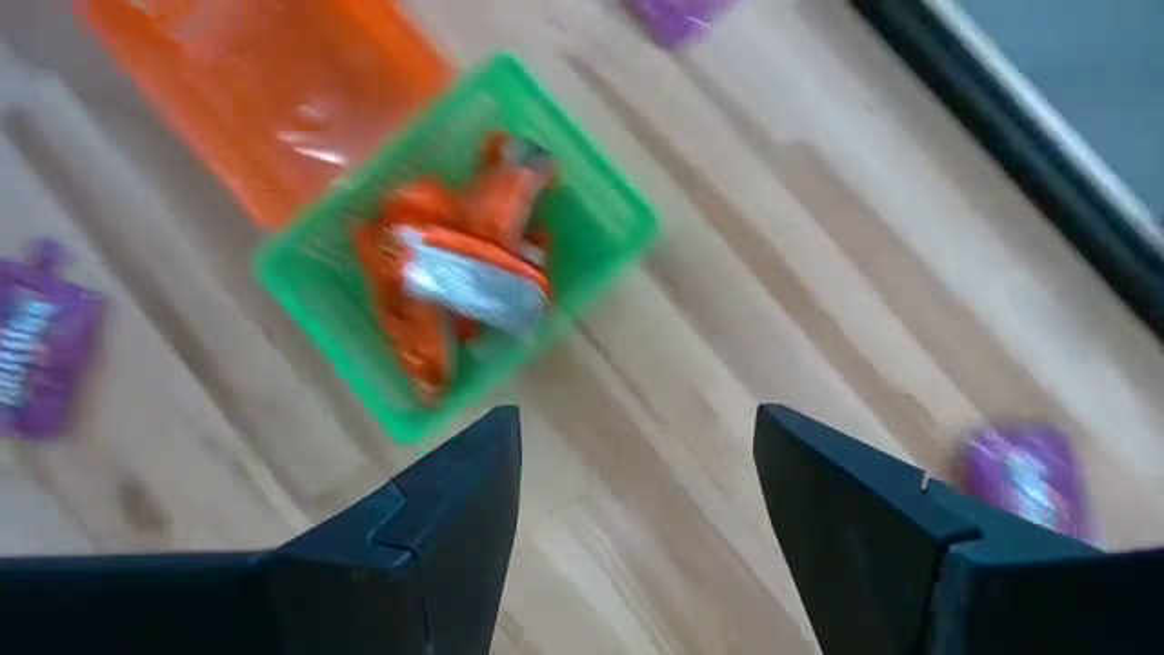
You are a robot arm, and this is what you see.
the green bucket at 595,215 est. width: 151 mm.
